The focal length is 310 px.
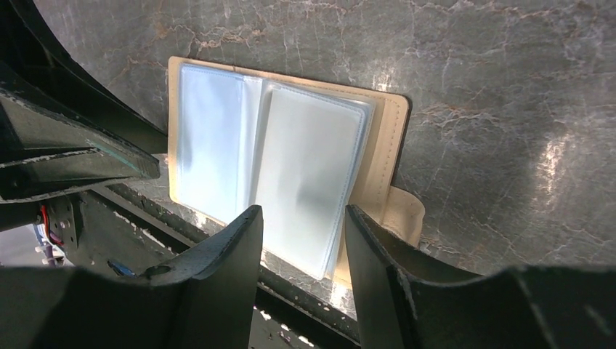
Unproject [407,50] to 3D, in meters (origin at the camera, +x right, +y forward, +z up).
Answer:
(0.043, 0.131, 0.053)

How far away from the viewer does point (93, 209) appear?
32.9 cm

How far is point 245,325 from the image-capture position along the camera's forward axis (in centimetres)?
10.5

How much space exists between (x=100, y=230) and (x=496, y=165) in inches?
14.28

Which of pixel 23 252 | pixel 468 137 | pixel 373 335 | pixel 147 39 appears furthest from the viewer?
pixel 23 252

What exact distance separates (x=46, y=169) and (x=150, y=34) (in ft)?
0.364

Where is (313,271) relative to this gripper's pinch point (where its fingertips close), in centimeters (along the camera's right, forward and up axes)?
(0.5, 2.8, -3.7)

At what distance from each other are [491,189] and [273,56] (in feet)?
0.403

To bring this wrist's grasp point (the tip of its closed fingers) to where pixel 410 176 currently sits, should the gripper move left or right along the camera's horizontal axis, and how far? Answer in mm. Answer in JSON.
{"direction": "right", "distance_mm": 49}

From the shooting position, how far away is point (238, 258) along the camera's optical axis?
0.093 metres

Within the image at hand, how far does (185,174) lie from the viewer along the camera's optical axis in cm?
22.3

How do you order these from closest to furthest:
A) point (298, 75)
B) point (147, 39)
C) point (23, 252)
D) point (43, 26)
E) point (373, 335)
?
point (373, 335), point (298, 75), point (43, 26), point (147, 39), point (23, 252)

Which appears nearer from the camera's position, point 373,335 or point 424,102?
point 373,335

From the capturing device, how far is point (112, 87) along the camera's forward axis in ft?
0.857

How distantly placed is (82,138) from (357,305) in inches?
6.68

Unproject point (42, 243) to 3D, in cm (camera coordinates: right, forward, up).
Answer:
(-37.1, 43.7, -9.6)

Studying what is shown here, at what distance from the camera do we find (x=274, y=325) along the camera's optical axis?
0.706 ft

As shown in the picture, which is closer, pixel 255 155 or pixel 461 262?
pixel 461 262

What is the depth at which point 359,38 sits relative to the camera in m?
0.141

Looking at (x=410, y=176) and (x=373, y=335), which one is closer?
(x=373, y=335)

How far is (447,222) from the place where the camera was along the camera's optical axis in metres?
0.138

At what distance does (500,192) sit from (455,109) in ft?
0.123

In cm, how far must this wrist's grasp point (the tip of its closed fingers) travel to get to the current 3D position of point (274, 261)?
6.6

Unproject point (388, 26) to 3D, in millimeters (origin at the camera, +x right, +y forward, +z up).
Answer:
(35, 133, 64)

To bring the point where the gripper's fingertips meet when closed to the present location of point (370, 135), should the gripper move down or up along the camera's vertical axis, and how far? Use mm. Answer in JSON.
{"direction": "up", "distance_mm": 36}

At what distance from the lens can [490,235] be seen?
0.425 feet

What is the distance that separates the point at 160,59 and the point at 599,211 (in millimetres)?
252
